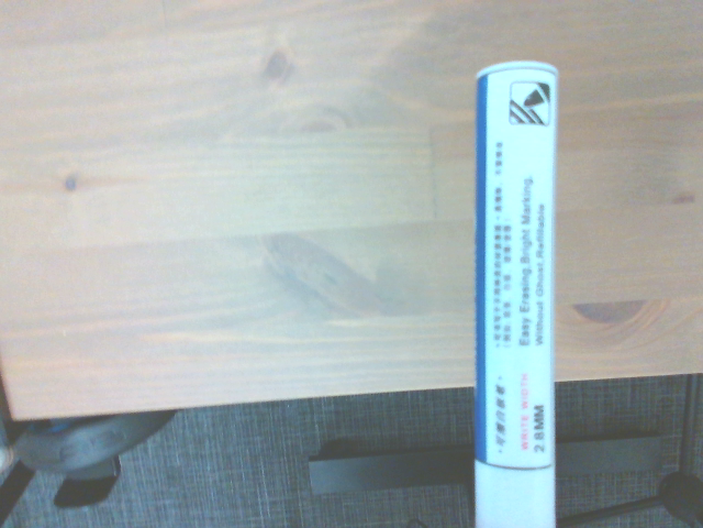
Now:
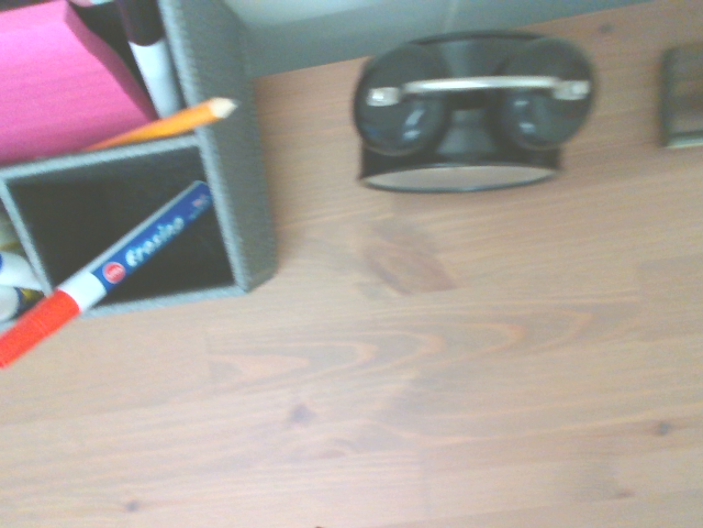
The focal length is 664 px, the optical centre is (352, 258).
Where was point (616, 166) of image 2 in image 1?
out of view
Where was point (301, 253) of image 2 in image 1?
out of view
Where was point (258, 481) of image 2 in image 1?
[223, 154]
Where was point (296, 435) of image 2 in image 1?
[272, 96]
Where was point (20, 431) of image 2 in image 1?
out of view
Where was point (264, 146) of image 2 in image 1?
out of view
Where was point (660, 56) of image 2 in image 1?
out of view
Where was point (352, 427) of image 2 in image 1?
[344, 90]
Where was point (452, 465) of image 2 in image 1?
[467, 149]
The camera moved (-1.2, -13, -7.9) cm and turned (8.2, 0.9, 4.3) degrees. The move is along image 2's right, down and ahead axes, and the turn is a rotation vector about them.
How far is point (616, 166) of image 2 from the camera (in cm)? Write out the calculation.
In image 1: out of view, so can't triangulate
Estimated depth ≈ 36.3 cm
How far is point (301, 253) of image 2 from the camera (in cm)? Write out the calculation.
In image 1: out of view, so can't triangulate
Estimated depth ≈ 37.8 cm
